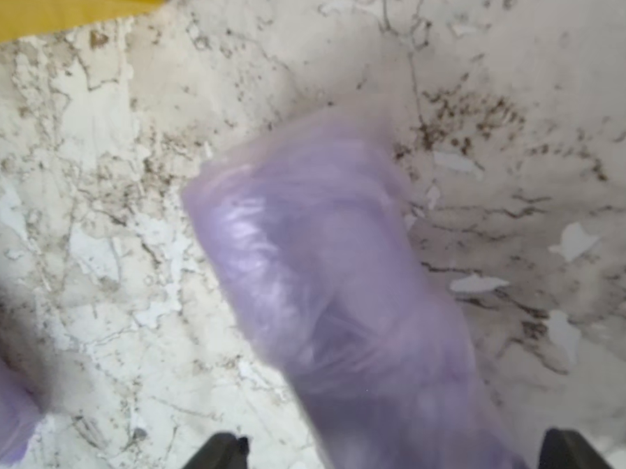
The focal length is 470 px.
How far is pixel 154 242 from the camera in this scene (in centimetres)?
13.0

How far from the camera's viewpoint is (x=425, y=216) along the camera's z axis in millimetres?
101

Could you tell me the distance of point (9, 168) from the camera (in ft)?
0.463

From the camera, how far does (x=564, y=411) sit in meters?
0.102

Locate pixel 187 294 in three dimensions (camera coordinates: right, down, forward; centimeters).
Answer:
(-3.2, 1.4, 13.1)

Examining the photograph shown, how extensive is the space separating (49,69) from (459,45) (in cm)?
10.2

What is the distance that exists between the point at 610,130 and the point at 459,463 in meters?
0.063

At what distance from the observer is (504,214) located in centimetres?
9.4

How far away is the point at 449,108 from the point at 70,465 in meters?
0.160

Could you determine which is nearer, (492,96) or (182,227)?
(492,96)

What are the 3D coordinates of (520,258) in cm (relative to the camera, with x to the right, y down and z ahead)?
(4.5, 0.5, 9.6)

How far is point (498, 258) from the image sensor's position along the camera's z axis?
98mm

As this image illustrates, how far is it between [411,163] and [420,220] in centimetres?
1.2

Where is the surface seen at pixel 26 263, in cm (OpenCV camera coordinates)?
(-8.1, 0.7, 15.0)

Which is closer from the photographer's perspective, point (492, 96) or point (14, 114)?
point (492, 96)

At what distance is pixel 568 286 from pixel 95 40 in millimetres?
121

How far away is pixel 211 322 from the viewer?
13.1cm

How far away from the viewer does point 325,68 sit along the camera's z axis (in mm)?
100

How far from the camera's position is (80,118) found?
127mm

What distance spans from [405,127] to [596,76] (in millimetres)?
38
